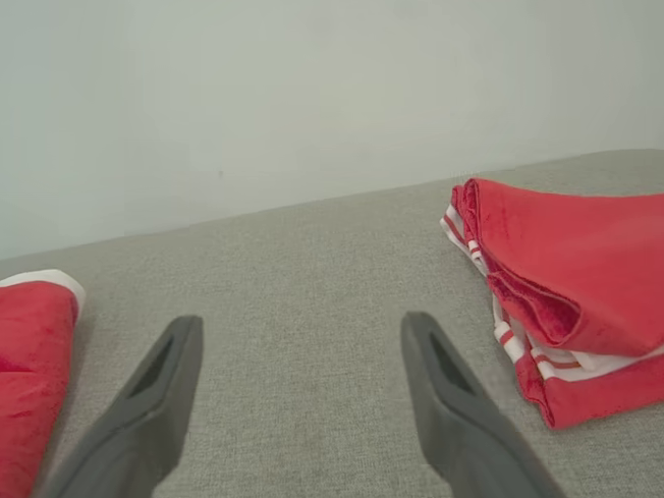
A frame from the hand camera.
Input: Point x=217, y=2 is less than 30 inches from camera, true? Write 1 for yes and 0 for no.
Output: 1
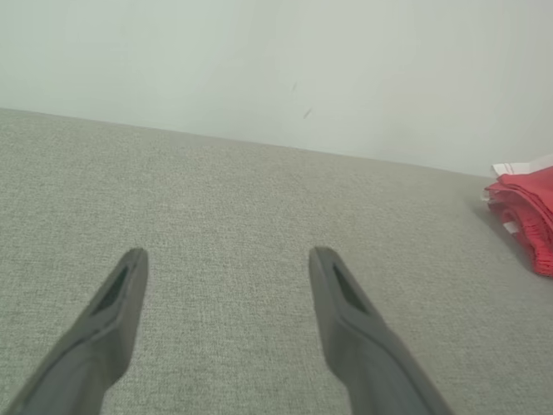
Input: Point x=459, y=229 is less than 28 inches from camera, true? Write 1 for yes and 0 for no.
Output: 1
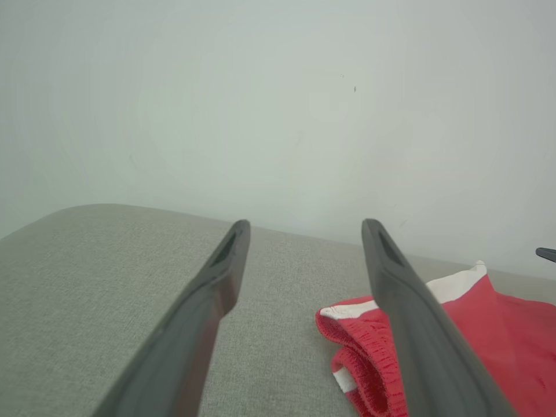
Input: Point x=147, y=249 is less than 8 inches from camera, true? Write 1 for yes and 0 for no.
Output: 0
